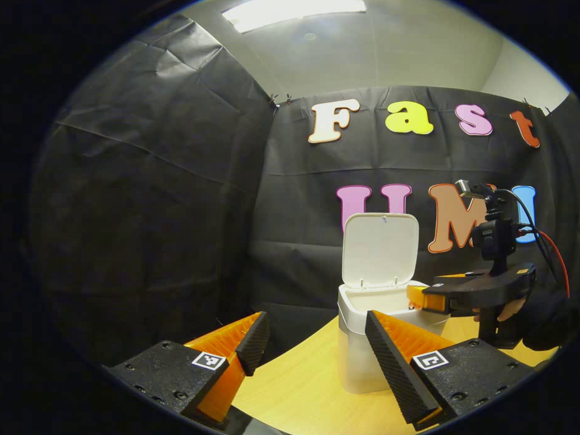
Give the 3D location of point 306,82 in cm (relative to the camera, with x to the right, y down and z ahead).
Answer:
(10.8, -167.8, 167.0)

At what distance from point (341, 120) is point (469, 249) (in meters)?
0.88

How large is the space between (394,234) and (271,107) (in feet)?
3.34

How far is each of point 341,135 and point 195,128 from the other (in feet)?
2.09

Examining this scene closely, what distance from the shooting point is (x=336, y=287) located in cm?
77.9

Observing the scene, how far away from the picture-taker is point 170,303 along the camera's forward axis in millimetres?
439

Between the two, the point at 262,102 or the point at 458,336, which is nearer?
the point at 458,336

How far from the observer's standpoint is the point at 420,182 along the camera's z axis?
0.64 m

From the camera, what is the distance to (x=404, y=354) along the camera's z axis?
0.07 metres

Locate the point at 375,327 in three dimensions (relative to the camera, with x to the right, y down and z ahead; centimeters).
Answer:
(5.6, 8.7, 10.6)

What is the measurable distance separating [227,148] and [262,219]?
15.71 inches

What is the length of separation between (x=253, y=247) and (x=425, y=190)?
2.617ft

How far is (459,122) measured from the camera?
0.53m

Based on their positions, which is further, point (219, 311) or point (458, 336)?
point (219, 311)

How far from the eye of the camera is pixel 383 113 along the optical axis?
28.93 inches

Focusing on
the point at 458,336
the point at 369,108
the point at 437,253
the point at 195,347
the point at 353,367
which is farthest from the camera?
the point at 369,108

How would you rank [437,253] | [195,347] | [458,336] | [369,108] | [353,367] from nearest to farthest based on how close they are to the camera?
[195,347] < [353,367] < [458,336] < [437,253] < [369,108]

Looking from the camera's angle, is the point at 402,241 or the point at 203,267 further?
the point at 203,267

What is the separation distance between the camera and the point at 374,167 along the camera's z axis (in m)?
0.74

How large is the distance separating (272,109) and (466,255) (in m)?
1.27

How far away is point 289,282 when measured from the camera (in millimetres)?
844

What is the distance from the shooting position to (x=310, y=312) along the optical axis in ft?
2.64

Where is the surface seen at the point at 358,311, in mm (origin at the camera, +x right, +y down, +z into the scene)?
(101, 168, 259)
